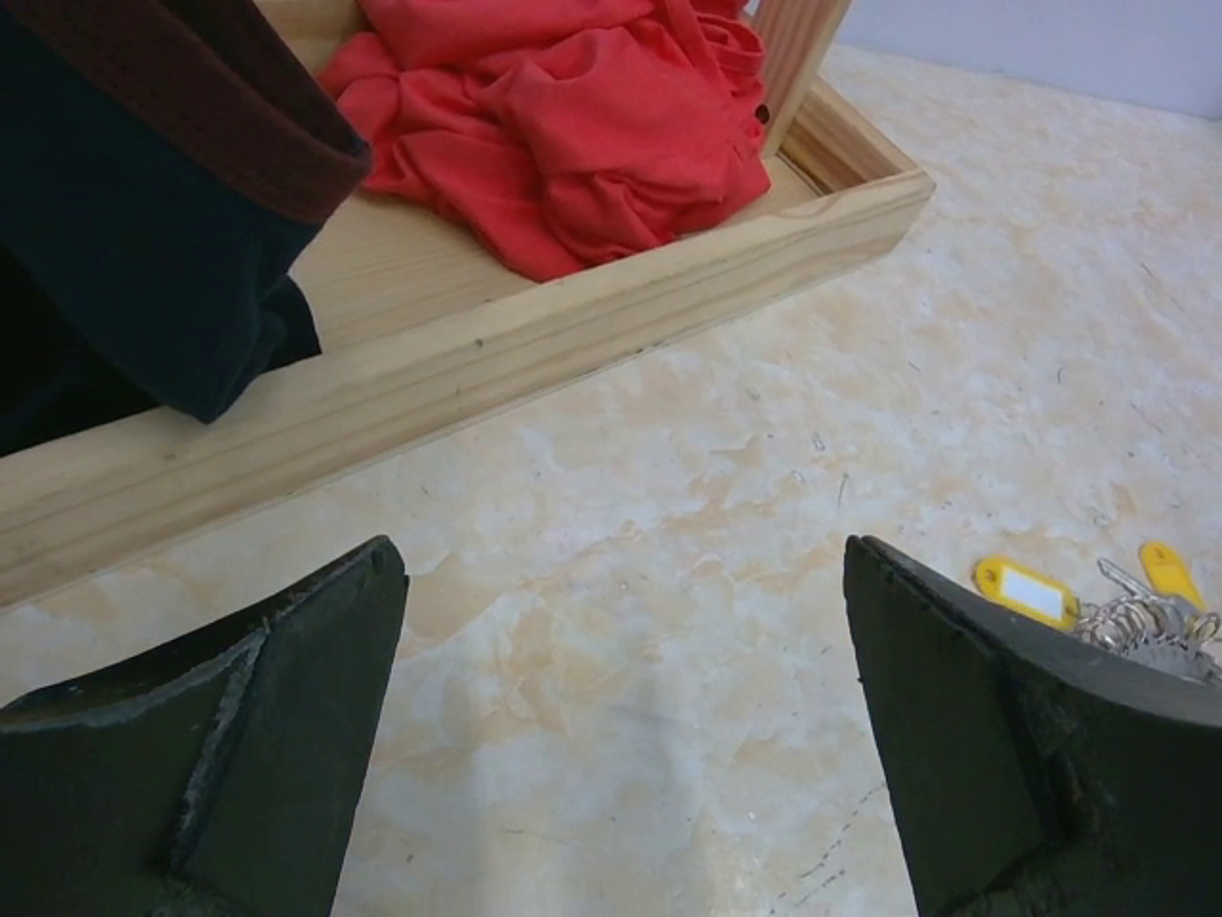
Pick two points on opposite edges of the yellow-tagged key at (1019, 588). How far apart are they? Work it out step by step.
Real size ≈ 5.3 cm
Edge pixels: (976, 567), (1078, 618)
Size in the image = √((1078 - 976)² + (618 - 567)²) = 114 px
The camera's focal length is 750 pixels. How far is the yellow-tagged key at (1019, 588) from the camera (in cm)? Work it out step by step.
Depth = focal length × real size / size in the image = 750 × 5.3 / 114 = 34.9 cm
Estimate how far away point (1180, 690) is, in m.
0.075
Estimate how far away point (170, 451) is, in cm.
21.5
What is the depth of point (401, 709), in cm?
24.0
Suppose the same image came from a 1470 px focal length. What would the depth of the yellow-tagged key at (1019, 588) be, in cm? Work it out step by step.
Depth = focal length × real size / size in the image = 1470 × 5.3 / 114 = 68.3 cm
